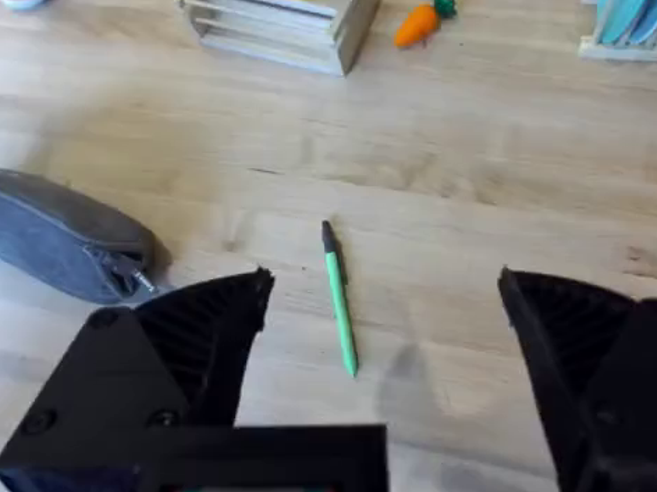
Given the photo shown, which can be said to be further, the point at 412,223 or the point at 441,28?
the point at 441,28

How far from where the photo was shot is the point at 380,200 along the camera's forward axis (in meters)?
0.494

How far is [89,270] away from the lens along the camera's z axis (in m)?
0.473

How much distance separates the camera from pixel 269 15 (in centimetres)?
53.3

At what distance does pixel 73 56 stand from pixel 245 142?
0.844ft

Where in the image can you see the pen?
(340,309)

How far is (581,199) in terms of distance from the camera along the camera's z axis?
45.1 centimetres

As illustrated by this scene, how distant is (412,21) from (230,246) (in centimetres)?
29.9

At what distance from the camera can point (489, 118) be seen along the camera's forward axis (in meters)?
0.494

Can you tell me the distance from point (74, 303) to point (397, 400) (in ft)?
1.099

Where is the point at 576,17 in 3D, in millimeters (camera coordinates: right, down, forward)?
(260, -240, 506)

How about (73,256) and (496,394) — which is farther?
(73,256)

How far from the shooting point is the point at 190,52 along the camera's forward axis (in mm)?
598

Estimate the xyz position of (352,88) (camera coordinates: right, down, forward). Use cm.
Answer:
(2.6, -16.8, 53.8)

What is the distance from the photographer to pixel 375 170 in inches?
19.88

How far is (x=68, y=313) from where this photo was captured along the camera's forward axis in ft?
1.754

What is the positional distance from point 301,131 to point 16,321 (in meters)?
0.345

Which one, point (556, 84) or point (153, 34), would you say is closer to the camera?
point (556, 84)
